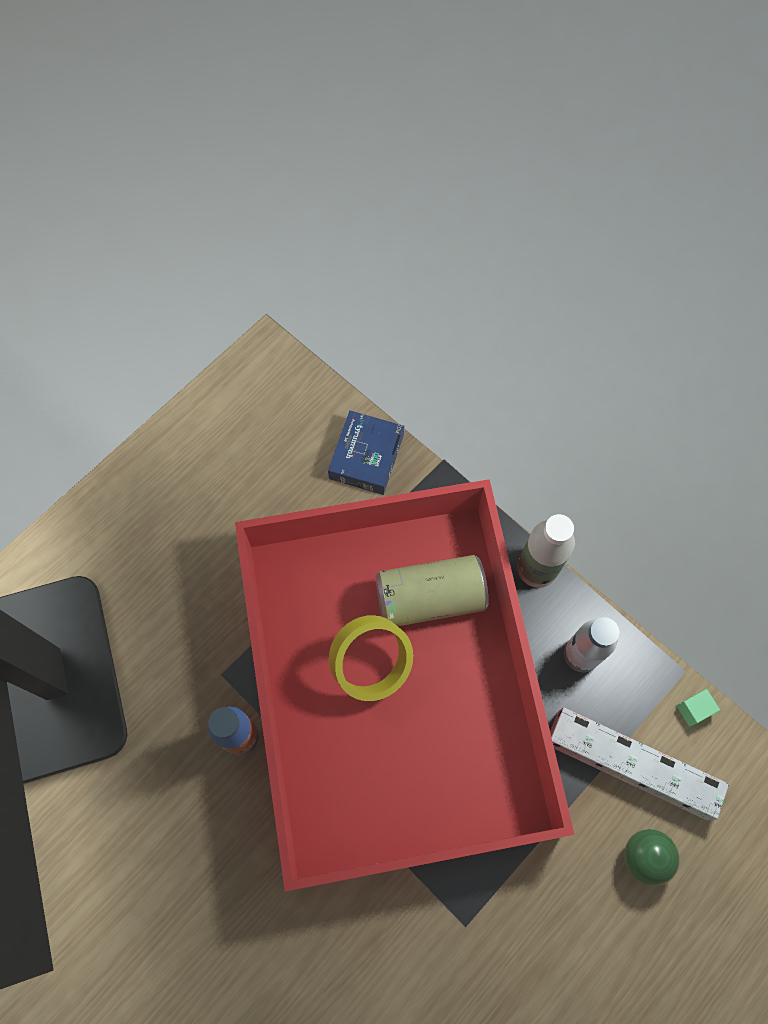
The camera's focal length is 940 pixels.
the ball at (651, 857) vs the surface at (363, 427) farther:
the surface at (363, 427)
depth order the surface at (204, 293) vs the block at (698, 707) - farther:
the surface at (204, 293)
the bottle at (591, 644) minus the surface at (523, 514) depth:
-41.3 inches
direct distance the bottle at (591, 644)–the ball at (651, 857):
8.9 inches
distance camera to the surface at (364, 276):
89.0 inches
